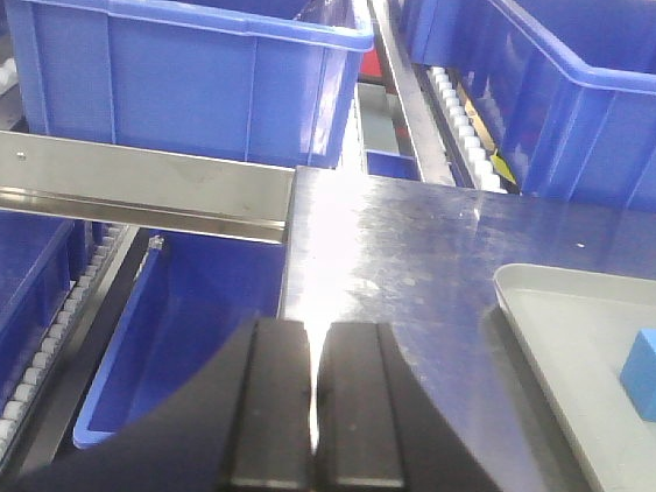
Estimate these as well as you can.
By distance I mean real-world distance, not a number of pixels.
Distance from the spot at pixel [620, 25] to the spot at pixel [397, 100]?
39.0 cm.
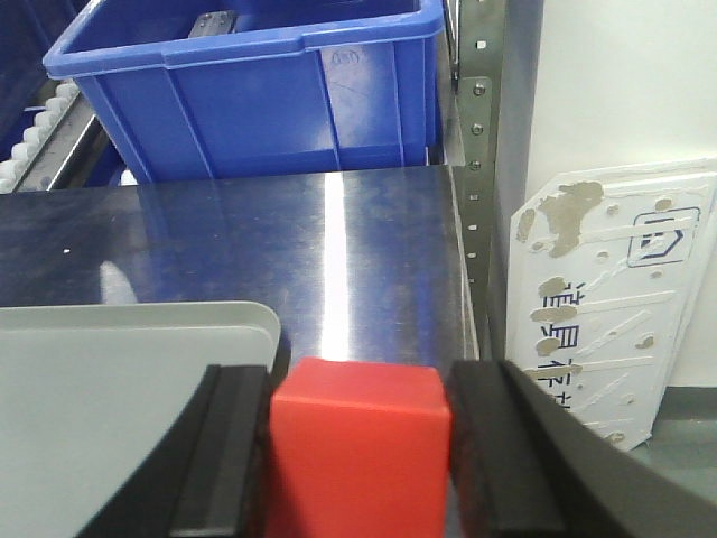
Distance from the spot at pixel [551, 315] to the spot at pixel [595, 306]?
7.0 cm.
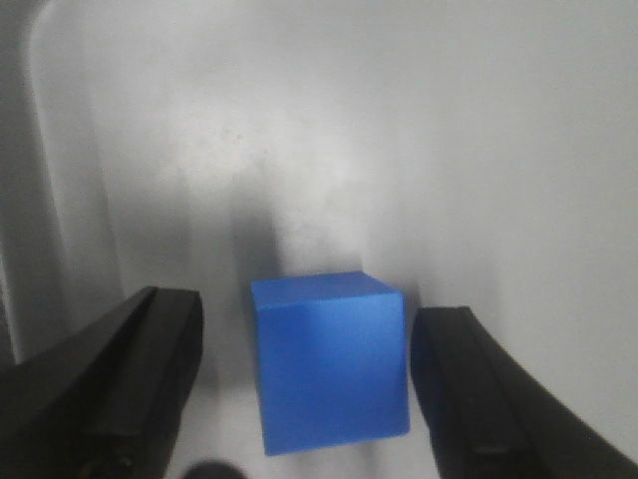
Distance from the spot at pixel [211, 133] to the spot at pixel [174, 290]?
4.8 cm.
